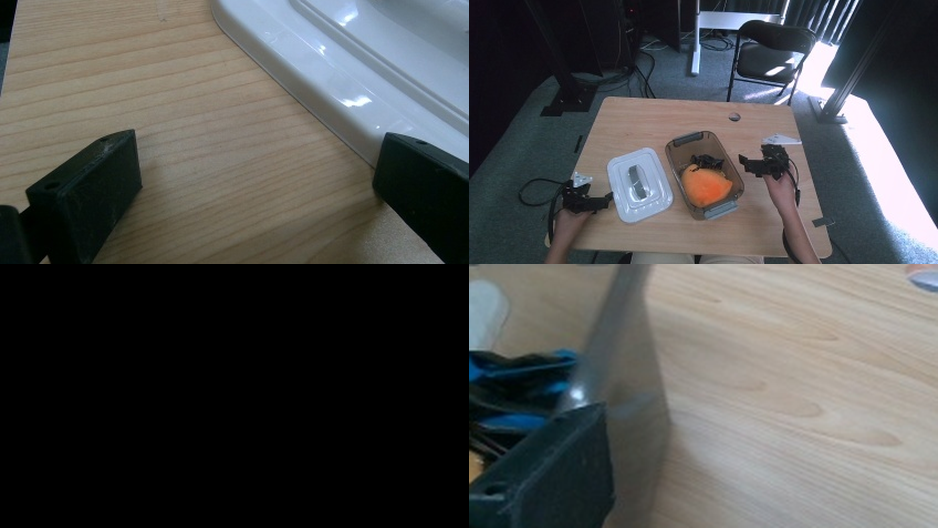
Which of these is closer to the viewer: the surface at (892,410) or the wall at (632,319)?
I'd say the wall at (632,319).
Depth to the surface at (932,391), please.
It's about 265 mm away.
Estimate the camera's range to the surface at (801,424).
It's 267 mm away.
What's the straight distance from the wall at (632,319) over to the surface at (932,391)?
approx 201 mm
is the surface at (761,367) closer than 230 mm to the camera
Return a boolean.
False
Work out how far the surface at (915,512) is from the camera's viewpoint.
It's roughly 221 mm from the lens.
